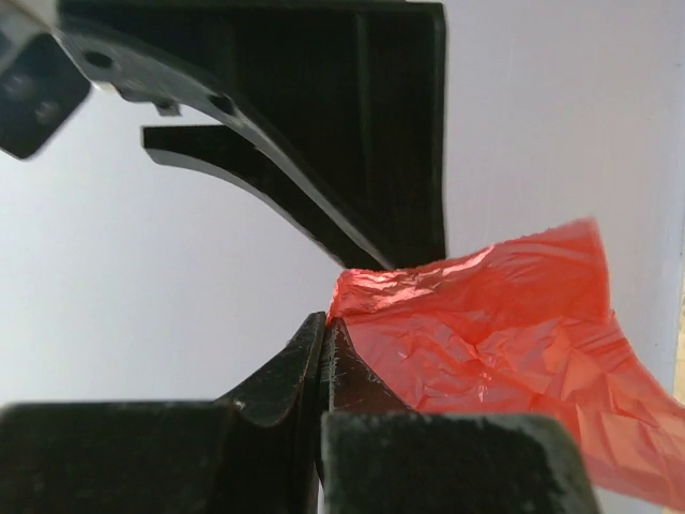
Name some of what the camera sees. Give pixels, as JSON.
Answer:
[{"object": "trash bag", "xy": [487, 327]}]

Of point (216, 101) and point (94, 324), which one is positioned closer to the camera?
point (216, 101)

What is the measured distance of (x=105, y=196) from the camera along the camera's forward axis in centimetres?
62.5

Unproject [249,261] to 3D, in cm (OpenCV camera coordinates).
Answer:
(-14.2, 0.2, 59.8)

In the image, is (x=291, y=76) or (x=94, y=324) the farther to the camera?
(x=94, y=324)

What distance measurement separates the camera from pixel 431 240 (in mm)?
125

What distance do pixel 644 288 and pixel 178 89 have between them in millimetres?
630

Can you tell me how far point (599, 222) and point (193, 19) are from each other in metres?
0.606

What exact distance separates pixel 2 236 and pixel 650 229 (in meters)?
0.944

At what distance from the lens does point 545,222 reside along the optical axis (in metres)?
0.582

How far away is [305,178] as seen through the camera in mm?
118

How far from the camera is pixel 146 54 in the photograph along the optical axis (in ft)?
0.330

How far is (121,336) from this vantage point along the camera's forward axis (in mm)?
602

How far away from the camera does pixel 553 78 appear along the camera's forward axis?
607 mm

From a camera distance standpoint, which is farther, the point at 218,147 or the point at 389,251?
the point at 218,147

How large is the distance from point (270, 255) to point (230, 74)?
1.644 ft

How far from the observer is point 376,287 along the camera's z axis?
0.161m

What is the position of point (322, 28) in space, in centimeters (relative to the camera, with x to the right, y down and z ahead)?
(-0.7, -6.3, 11.2)
